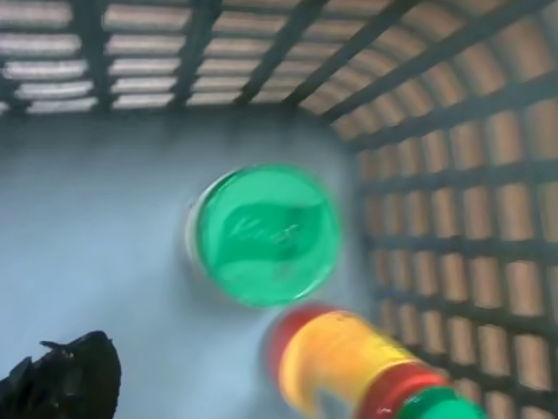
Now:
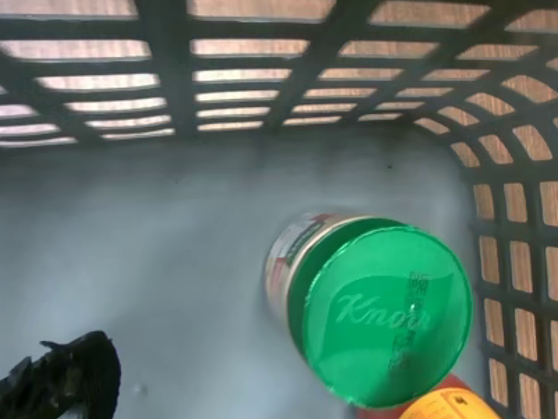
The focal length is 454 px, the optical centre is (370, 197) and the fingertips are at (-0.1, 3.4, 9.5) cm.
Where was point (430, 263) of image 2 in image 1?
[301, 195]
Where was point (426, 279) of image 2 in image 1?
[300, 207]
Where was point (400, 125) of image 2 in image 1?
[289, 111]
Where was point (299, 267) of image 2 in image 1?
[199, 203]
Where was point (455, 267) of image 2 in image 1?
[322, 200]
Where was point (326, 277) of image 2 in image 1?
[217, 204]
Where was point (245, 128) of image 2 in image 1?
[156, 104]
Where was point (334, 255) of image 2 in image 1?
[224, 187]
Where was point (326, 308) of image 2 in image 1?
[219, 227]
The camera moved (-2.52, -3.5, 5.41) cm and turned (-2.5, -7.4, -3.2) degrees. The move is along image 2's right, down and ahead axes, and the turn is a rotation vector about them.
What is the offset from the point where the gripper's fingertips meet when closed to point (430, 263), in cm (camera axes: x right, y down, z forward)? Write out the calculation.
Same point in image 1: (301, 195)
Lens distortion: small
Corrected for the turn = (301, 195) rotated by (2.5, 7.4, 3.2) degrees = (361, 173)
Disparity in y = 173 - 263 = -90 px
Pixels from centre = 173 - 197 = -24 px
Depth = (focal length * move down - pixels from centre * move ahead) / disparity = (454 * (-3.5) - (-24) * 5.41) / (-90) = (-1589 - (-129.84)) / (-90) = -1459.16 / (-90) = 16.2 cm
Right of the camera = (x - centre x) * depth / focal length = (430 - 370) * 16.2 / 454 = 2.1 cm
Down from the camera = (y - centre y) * depth / focal length = (263 - 197) * 16.2 / 454 = 2.4 cm
From the fingertips = (right, down, depth) - fingertips = (2.1, 2.4, 16.2) - (-0.1, 3.4, 9.5) = (2.2, -1.0, 6.7) cm
Between the fingers? no
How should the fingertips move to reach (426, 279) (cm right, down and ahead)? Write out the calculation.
Same point in image 1: (300, 207)
Lens distortion: small
Corrected for the turn = (300, 207) rotated by (2.5, 7.4, 3.2) degrees = (359, 185)
Disparity in y = 185 - 279 = -94 px
Pixels from centre = 185 - 197 = -12 px
Depth = (focal length * move down - pixels from centre * move ahead) / disparity = (454 * (-3.5) - (-12) * 5.41) / (-94) = (-1589 - (-64.92)) / (-94) = -1524.08 / (-94) = 16.2 cm
Right of the camera = (x - centre x) * depth / focal length = (426 - 370) * 16.2 / 454 = 2.0 cm
Down from the camera = (y - centre y) * depth / focal length = (279 - 197) * 16.2 / 454 = 2.9 cm
From the fingertips = (right, down, depth) - fingertips = (2.0, 2.9, 16.2) - (-0.1, 3.4, 9.5) = (2.1, -0.5, 6.7) cm
Between the fingers? no
